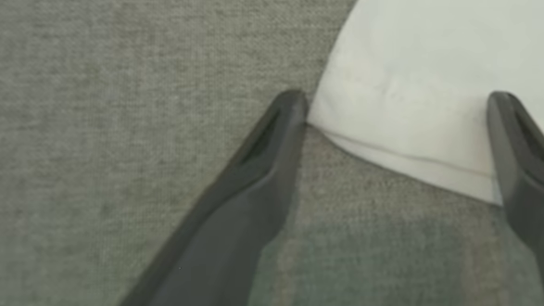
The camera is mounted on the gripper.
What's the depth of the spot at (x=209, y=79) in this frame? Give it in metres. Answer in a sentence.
From the viewpoint of this photo, the spot at (x=209, y=79) is 0.103 metres away.
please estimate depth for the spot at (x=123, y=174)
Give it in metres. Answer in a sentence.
The spot at (x=123, y=174) is at a depth of 0.100 metres.
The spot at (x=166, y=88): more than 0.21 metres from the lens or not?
No
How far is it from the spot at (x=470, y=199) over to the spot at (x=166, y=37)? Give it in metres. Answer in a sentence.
As the crow flies, the spot at (x=470, y=199) to the spot at (x=166, y=37) is 0.076 metres.
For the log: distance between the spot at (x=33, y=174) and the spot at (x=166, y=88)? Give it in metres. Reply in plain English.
Straight-line distance, the spot at (x=33, y=174) to the spot at (x=166, y=88): 0.030 metres.
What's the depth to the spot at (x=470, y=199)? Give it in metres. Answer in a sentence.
The z-distance from the camera to the spot at (x=470, y=199) is 0.090 metres.
